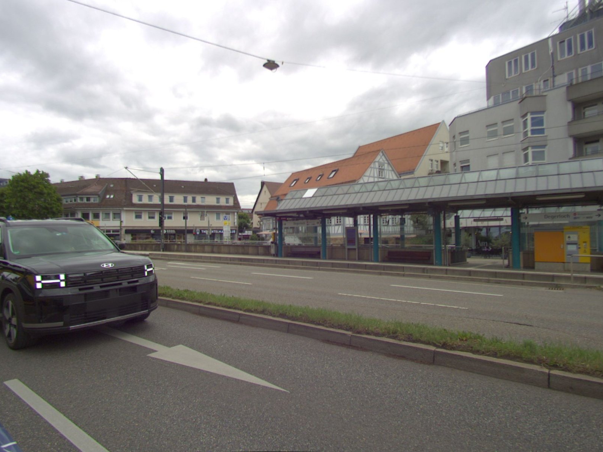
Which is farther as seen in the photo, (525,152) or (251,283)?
(525,152)

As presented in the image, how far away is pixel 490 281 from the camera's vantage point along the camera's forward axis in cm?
1367

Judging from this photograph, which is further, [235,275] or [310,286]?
[235,275]

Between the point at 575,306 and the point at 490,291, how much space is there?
266cm

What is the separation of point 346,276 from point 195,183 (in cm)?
6111

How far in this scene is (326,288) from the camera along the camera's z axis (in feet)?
35.4

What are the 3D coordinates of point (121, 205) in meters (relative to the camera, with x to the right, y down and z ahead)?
(-30.66, -3.46, 61.85)

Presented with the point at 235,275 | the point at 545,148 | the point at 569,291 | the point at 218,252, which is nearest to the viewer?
the point at 569,291

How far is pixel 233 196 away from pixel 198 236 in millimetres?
9776

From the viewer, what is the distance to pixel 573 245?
17.6 m

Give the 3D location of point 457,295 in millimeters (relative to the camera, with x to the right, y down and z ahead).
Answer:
(3990, 1728, 9973)

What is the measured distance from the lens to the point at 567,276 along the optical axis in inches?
605

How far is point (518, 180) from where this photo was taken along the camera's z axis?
1976 centimetres

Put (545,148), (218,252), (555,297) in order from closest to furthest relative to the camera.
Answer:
1. (555,297)
2. (218,252)
3. (545,148)

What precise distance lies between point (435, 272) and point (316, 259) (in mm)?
8591

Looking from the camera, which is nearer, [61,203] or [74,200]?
[61,203]

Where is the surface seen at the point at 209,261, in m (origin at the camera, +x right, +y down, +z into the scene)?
(-5.61, 2.13, 22.55)

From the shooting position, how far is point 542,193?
16348 mm

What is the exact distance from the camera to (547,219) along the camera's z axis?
709 inches

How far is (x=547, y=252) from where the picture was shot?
58.9 ft

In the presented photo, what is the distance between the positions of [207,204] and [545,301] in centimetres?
6311

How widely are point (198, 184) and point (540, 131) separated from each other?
54839mm

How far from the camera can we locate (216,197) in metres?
68.5
